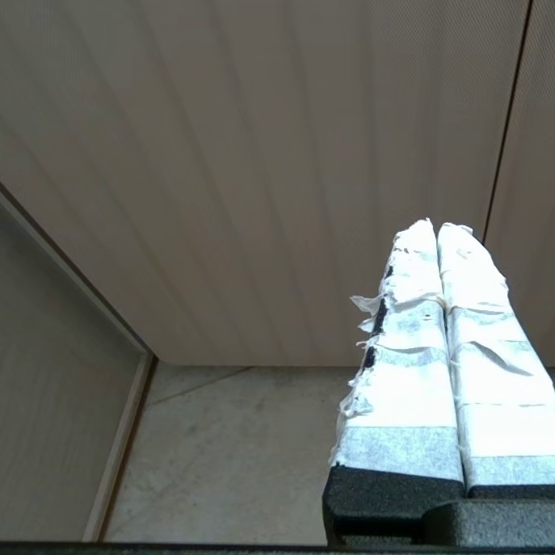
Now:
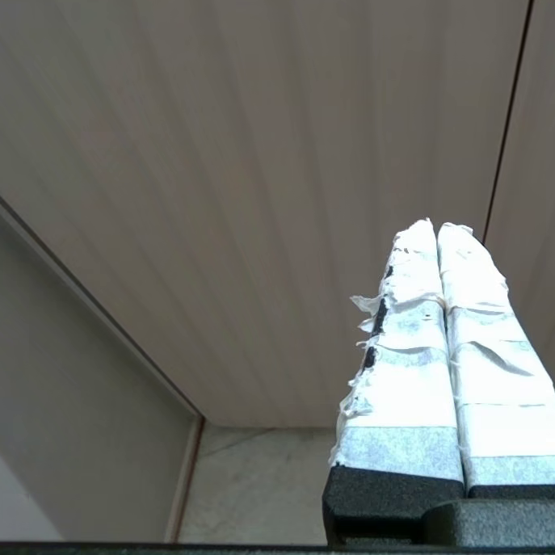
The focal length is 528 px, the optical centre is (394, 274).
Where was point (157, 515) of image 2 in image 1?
[89, 476]
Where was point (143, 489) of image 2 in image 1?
[58, 434]
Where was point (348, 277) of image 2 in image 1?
[314, 50]
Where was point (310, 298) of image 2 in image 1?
[259, 103]
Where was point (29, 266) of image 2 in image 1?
out of view
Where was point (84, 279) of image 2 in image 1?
out of view
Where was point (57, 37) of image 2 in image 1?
out of view
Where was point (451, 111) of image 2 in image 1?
out of view
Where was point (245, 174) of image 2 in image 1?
out of view
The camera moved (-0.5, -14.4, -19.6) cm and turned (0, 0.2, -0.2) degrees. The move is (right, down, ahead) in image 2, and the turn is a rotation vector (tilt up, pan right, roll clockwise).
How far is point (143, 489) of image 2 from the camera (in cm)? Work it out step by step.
In image 1: (58, 434)
Lens distortion: small
Corrected for the turn = (58, 434) rotated by (0, -0.2, 0.2) degrees = (55, 433)
Disparity in x = 55 - 143 = -88 px
Pixels from centre = 55 - 394 = -339 px
Depth = (focal length · move right - pixels from centre · move ahead) / disparity = (528 · (-0.5) - (-339) · (-19.6)) / (-88) = (-264 - 6644.4) / (-88) = -6908.4 / (-88) = 78.5 cm
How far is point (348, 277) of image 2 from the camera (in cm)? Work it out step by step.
In image 1: (314, 50)
Lens distortion: small
Corrected for the turn = (314, 50) rotated by (0, -0.2, 0.2) degrees = (313, 50)
Disparity in y = 50 - 277 = -227 px
Pixels from centre = 50 - 274 = -224 px
Depth = (focal length · move down - pixels from centre · move ahead) / disparity = (528 · (-14.4) - (-224) · (-19.6)) / (-227) = (-7603.2 - 4390.4) / (-227) = -11993.6 / (-227) = 52.8 cm
